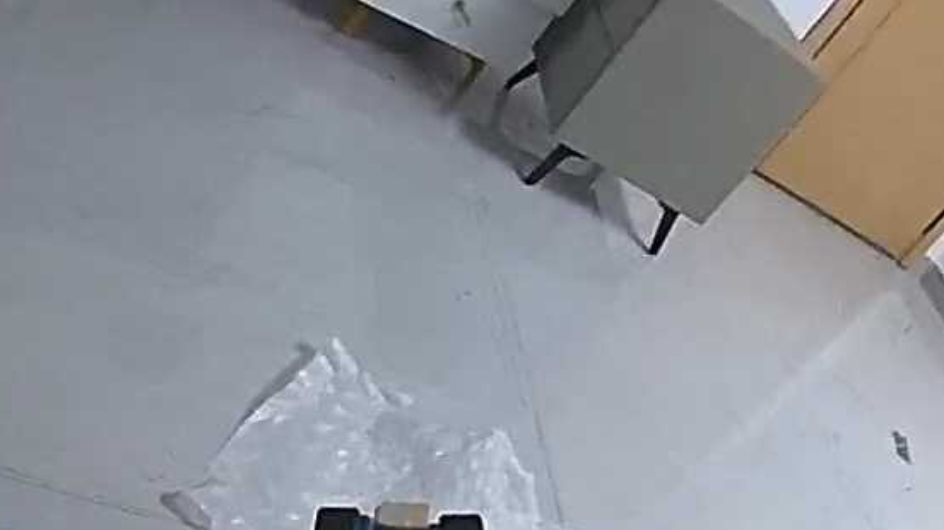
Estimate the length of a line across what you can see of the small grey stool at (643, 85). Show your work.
Real size ~ 45.4 cm
Edge pixels: (556, 17), (751, 170)
Size in the image = sqrt((751 - 556)**2 + (170 - 17)**2) = 248 px
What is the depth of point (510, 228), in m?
1.747
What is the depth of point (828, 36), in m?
2.490
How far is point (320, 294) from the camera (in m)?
1.336
